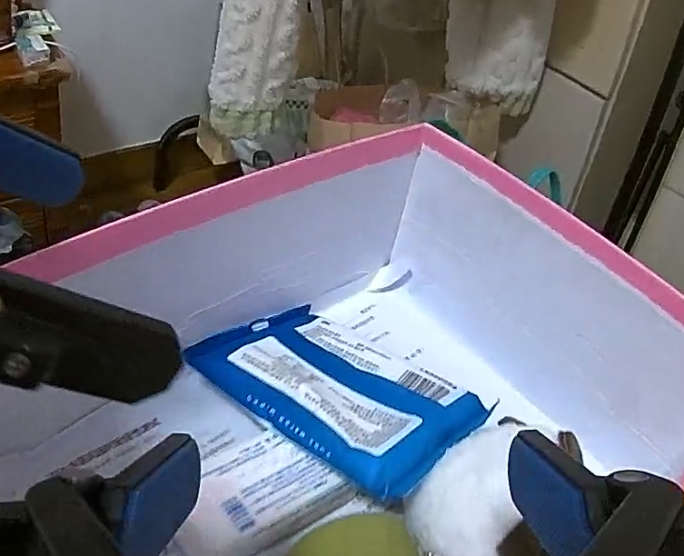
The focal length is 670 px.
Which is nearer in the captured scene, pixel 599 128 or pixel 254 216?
pixel 254 216

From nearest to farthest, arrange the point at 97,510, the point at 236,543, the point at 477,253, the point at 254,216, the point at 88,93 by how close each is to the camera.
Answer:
1. the point at 97,510
2. the point at 236,543
3. the point at 254,216
4. the point at 477,253
5. the point at 88,93

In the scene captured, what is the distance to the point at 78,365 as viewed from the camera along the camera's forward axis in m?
0.116

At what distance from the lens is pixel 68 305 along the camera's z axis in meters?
0.110

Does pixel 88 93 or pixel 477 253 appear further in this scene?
pixel 88 93

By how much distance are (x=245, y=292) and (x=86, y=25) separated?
1.195 metres

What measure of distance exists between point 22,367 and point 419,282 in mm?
300

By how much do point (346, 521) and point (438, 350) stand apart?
0.141 metres

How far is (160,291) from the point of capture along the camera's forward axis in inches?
10.99

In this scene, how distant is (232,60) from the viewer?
89.8 centimetres

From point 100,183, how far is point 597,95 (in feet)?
3.601

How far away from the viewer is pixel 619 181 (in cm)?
120.1

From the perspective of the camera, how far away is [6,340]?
98mm

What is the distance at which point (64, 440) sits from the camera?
283 mm

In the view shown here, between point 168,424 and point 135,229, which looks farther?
point 168,424

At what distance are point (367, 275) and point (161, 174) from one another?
1.286m

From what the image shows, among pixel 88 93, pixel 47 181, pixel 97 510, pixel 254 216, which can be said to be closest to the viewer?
pixel 97 510

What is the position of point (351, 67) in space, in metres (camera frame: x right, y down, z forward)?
(0.021, -0.457, 1.422)

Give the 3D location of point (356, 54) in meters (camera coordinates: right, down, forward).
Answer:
(0.030, -0.479, 1.394)

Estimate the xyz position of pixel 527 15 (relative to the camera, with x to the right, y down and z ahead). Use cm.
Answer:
(31.0, -44.3, 105.1)

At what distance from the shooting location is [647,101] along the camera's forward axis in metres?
1.094

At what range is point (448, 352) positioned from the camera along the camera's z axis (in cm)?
37.0

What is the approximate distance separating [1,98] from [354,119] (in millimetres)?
574
